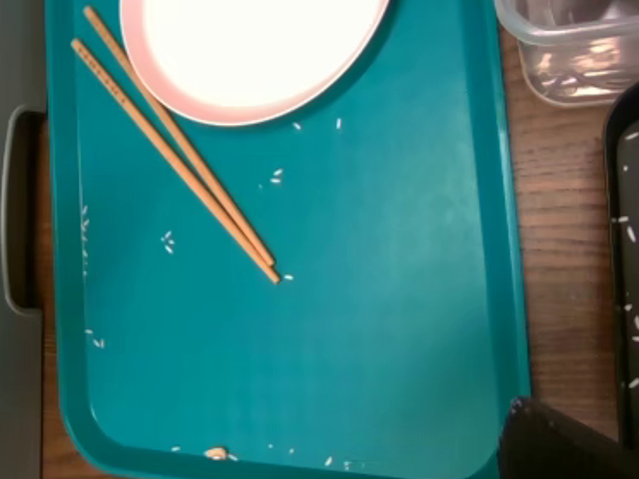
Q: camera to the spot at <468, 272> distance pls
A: About 30.8 cm.
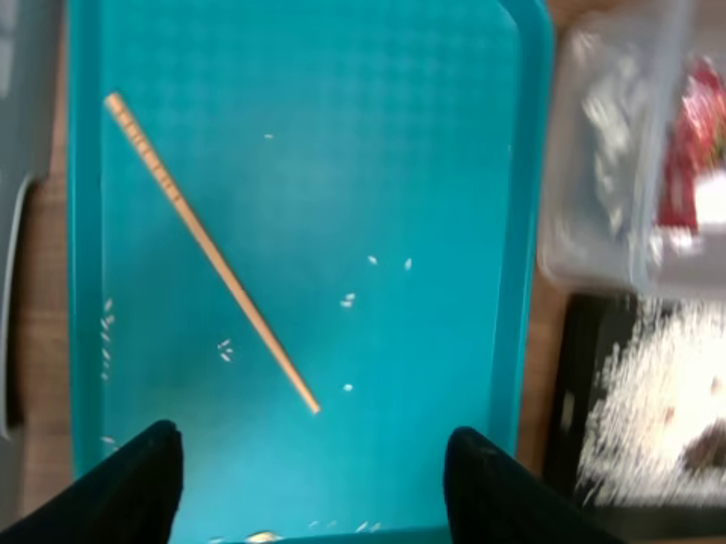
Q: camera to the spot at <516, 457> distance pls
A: About 39.2 cm.
